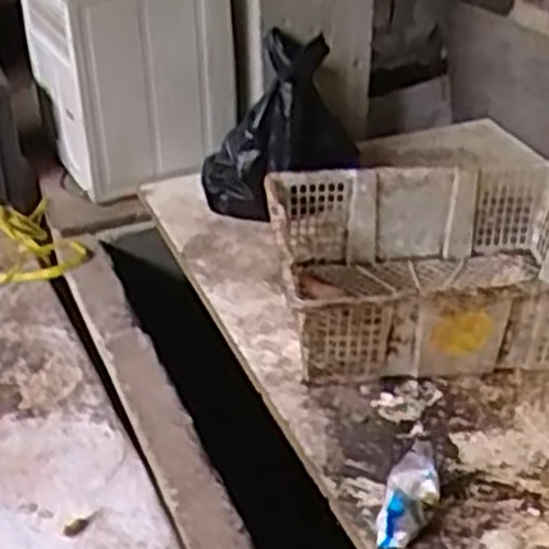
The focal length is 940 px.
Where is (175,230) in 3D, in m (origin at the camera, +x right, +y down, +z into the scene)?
(-0.158, -0.069, 1.514)

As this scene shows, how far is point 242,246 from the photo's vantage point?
1.46 m

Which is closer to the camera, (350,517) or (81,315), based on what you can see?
(350,517)

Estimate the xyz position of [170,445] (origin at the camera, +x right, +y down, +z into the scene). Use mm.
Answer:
(-132, 218, 1186)

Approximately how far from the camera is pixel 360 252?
1425mm

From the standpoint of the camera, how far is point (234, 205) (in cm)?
153.7

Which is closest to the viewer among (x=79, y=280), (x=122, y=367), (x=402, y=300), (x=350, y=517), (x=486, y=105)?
(x=350, y=517)

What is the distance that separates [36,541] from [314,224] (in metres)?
0.61

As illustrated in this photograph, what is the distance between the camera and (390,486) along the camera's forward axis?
1.05 m

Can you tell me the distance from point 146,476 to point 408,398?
349mm

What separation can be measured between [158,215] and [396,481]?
0.69m

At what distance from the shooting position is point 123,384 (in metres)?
1.30

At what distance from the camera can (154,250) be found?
155.4 cm

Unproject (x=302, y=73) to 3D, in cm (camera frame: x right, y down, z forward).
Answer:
(4.5, -32.3, 152.8)

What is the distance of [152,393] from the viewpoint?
1276 millimetres

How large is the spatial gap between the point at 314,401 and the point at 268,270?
0.27 meters

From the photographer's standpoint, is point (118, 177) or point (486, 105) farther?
point (486, 105)

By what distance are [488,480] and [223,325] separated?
430 mm

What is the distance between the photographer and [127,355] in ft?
4.39

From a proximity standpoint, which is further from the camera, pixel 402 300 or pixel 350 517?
pixel 402 300

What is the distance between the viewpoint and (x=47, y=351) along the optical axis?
4.466 feet

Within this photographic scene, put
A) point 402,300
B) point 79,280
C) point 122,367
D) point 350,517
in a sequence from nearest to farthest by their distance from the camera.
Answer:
1. point 350,517
2. point 402,300
3. point 122,367
4. point 79,280

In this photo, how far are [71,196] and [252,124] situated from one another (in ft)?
1.22
